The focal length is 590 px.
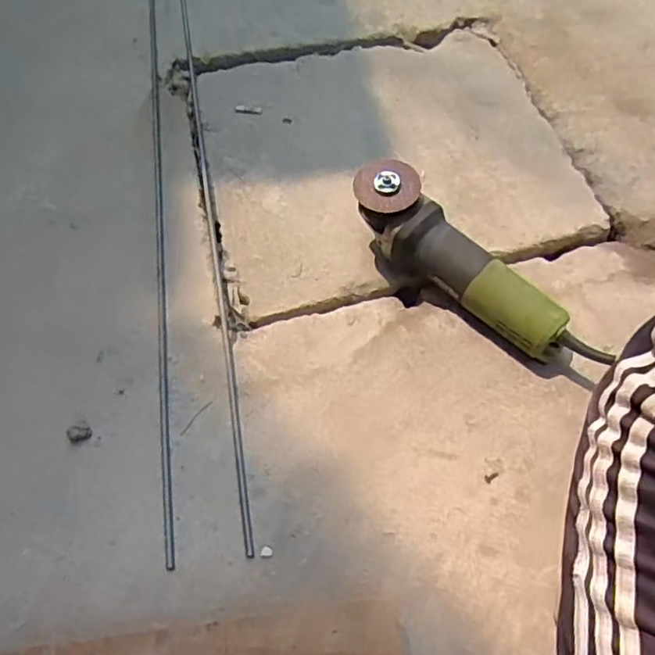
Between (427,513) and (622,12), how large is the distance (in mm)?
1019

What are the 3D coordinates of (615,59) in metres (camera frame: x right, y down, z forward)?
(0.488, -0.453, 0.996)

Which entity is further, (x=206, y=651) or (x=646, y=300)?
(x=646, y=300)

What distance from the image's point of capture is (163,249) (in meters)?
0.725

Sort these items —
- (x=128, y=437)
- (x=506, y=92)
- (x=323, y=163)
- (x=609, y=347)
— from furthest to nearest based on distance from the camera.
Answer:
(x=506, y=92) > (x=323, y=163) > (x=609, y=347) > (x=128, y=437)

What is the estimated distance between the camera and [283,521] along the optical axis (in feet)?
1.801

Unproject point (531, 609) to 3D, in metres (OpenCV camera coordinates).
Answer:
(0.174, 0.241, 0.503)

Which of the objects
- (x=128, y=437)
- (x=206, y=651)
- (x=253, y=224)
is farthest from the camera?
(x=253, y=224)

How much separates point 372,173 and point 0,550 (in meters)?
0.533

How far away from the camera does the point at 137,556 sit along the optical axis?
20.83 inches

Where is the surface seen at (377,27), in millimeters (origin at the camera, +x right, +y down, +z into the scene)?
(89, -527, 1034)

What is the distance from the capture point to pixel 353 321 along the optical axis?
26.83 inches

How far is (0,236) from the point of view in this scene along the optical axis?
2.405 feet

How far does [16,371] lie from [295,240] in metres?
0.357

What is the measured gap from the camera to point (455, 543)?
0.538 metres

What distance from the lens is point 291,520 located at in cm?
55.0

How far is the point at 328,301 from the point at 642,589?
0.481m

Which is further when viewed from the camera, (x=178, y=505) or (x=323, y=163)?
(x=323, y=163)

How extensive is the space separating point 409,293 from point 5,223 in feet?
1.696

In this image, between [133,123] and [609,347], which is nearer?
[609,347]

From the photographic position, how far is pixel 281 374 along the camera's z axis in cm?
63.6

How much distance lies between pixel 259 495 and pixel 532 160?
614 millimetres

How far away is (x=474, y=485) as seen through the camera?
569 millimetres
